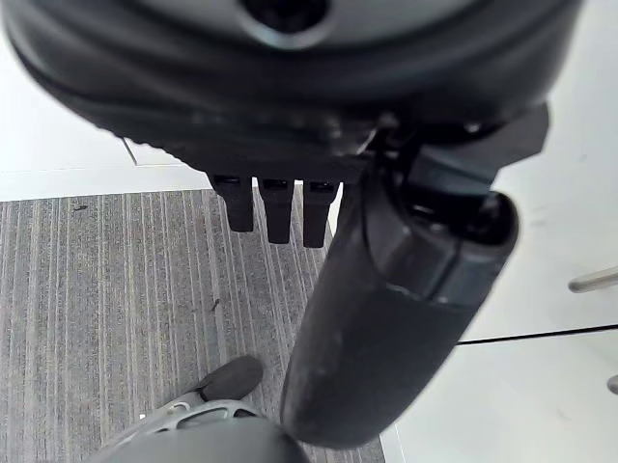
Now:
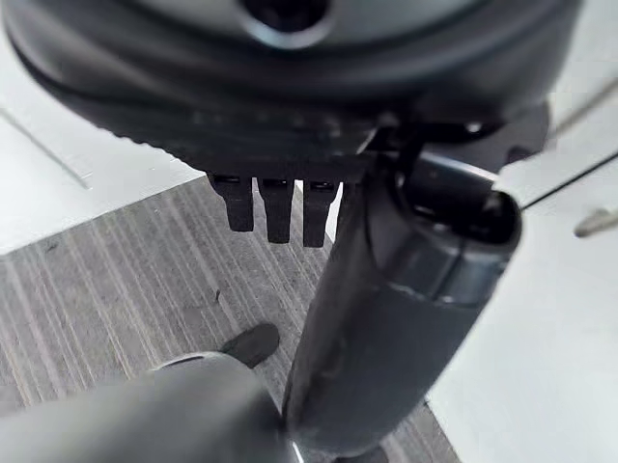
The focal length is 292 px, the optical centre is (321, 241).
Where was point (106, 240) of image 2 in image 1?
[133, 218]
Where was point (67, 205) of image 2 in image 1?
[110, 175]
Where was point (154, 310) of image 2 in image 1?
[150, 299]
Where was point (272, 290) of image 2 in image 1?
[270, 317]
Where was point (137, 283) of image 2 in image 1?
[145, 267]
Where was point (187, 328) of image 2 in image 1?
[175, 328]
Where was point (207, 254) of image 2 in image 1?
[220, 260]
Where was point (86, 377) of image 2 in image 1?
[61, 344]
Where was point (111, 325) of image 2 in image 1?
[105, 300]
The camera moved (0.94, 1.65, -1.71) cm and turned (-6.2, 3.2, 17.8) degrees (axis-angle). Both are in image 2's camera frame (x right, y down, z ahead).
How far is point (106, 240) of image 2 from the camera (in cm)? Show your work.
In image 1: (133, 218)
Lens distortion: small
With the camera's turn undone = (133, 218) rotated by (6.2, -3.2, -17.8) degrees = (106, 249)
Shift in y = 249 − 240 = 9 px, too small to triangulate
Depth ≈ 59.1 cm
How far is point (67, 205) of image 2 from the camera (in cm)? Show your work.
In image 1: (110, 175)
Lens distortion: small
With the camera's turn undone = (110, 175) rotated by (6.2, -3.2, -17.8) degrees = (64, 213)
Shift in y = 213 − 205 = 8 px, too small to triangulate
Depth ≈ 56.9 cm
